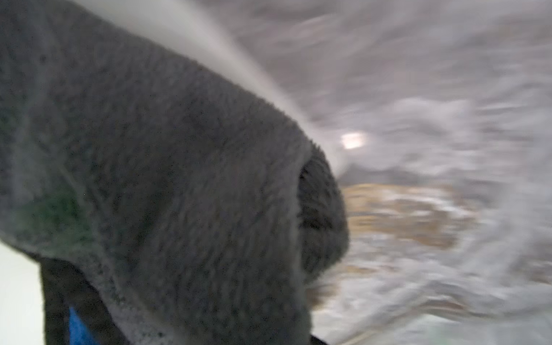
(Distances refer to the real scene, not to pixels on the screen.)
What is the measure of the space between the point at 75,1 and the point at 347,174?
10.1 centimetres

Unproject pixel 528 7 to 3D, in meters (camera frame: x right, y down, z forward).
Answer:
(0.078, -0.047, 0.074)

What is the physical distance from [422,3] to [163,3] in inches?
2.98

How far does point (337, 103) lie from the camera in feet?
0.27

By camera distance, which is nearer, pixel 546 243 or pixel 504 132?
pixel 504 132

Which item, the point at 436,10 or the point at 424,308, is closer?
the point at 436,10

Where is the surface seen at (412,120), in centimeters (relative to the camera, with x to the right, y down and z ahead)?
(4.9, -1.7, 8.8)

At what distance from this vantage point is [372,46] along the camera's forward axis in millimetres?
75

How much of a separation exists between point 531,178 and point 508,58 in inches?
2.01

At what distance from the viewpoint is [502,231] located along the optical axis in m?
0.11

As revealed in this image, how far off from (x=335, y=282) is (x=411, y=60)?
0.10 meters

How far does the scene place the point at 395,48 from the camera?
0.251 feet

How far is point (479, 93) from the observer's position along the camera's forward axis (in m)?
0.09

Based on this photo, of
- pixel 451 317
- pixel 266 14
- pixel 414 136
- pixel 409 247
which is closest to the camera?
pixel 266 14

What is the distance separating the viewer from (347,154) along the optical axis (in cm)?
9.2

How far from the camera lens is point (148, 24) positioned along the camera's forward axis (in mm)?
69

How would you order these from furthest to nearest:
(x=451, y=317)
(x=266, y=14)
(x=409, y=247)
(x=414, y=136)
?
(x=451, y=317) → (x=409, y=247) → (x=414, y=136) → (x=266, y=14)

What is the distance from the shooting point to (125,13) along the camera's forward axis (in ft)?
0.22

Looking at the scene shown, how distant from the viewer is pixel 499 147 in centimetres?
9.5

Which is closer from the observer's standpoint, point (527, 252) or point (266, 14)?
point (266, 14)

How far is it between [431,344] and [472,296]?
4.0 centimetres

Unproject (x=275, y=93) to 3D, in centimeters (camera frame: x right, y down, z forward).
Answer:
(0.0, -2.4, 7.9)

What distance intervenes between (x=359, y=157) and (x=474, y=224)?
0.07 m
